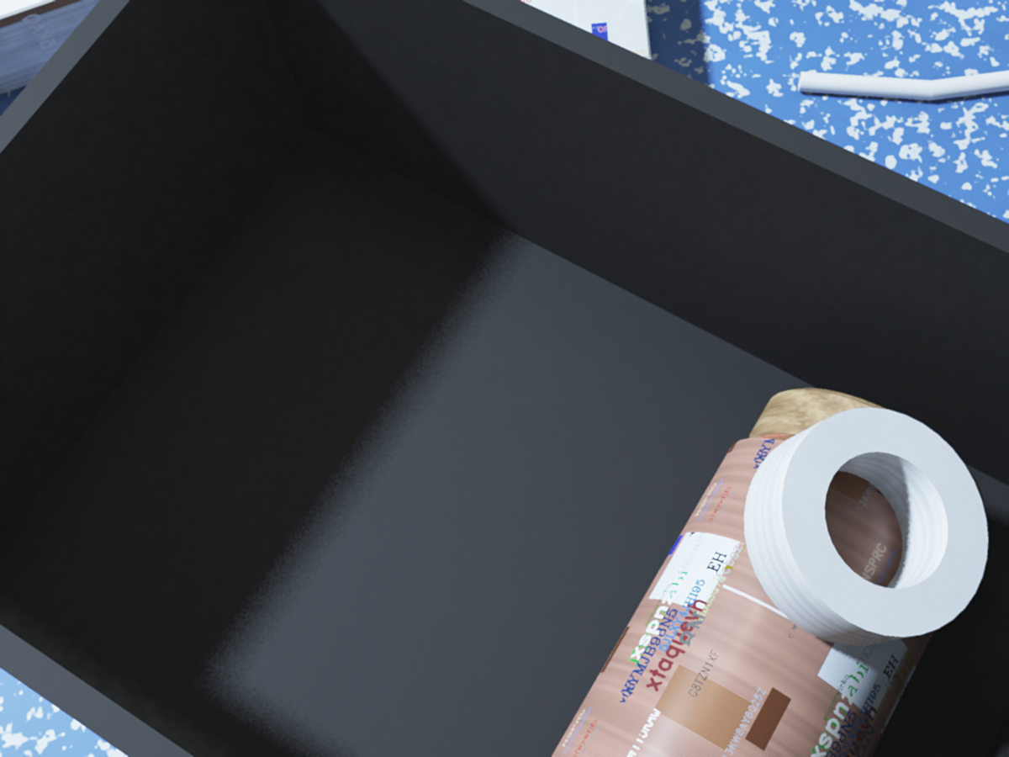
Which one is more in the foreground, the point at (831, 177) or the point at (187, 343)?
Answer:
The point at (831, 177)
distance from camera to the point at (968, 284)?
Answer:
314 millimetres
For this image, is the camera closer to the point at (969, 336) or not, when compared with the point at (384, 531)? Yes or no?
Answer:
Yes
